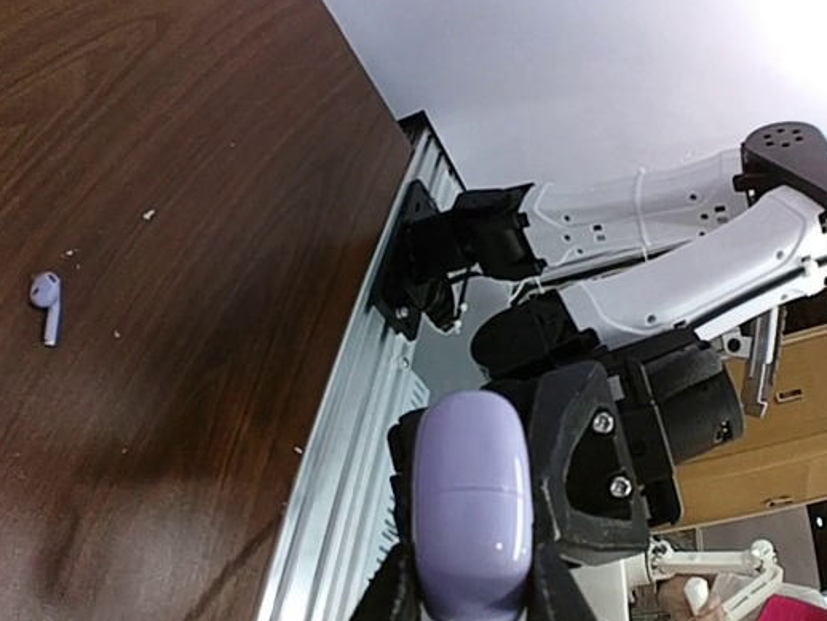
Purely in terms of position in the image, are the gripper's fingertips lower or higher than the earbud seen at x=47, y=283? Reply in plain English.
In the image, the gripper's fingertips appear lower than the earbud seen at x=47, y=283.
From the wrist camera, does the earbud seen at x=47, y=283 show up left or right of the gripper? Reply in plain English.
Confirmed: left.
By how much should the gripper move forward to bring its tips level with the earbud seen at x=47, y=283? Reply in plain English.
4.8 in or so.
